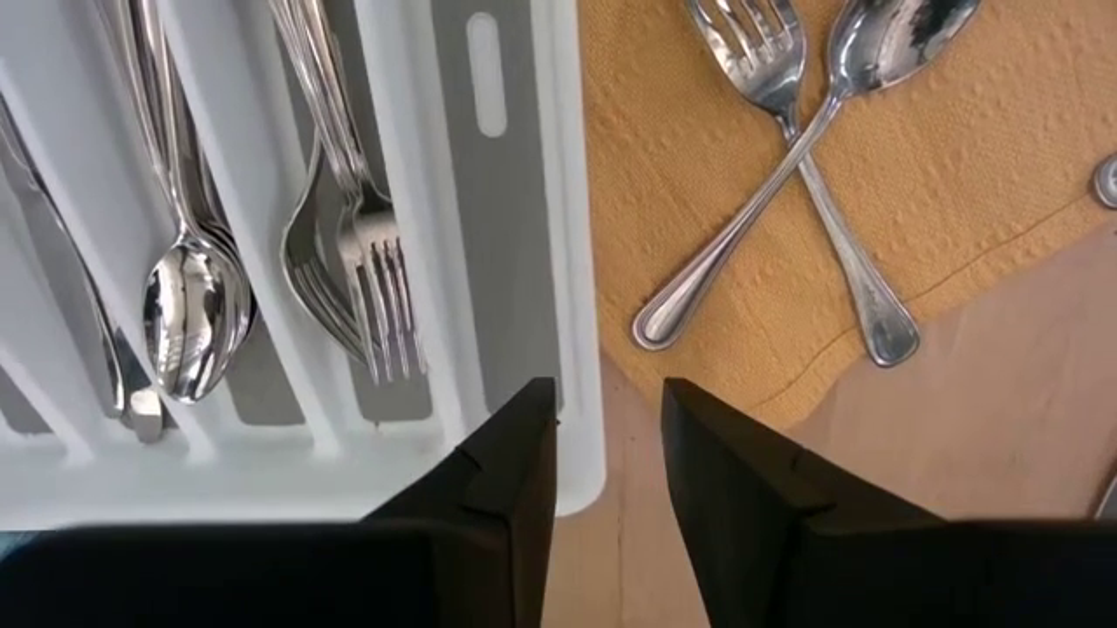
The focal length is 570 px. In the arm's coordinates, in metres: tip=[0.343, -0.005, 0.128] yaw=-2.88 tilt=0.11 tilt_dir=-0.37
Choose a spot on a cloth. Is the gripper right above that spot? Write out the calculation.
Cloth: pixel (698, 166)
Going straight down, the gripper lands at: (609, 266)
Error right in the picture ~ 0.032 m
Error up in the picture ~ 0.040 m
Picture right, in the arm's axes = (cos(yaw), sin(yaw)) = (cos(-2.88), sin(-2.88)) = (-0.966, -0.259)
Picture up, in the arm's axes = (-sin(yaw), cos(yaw)) = (0.259, -0.966)
Move = error right * picture right + error up * picture up = 0.032 * (-0.966, -0.259) + 0.040 * (0.259, -0.966) = (-0.021, -0.047) m
New position = tip + move = (0.343, -0.005) + (-0.021, -0.047) = (0.322, -0.052) m
Length of the move = sqrt((-0.021)**2 + (-0.047)**2) = 0.051 m
Lined up (within 0.02 m)? 0.051 >= 0.02, so no
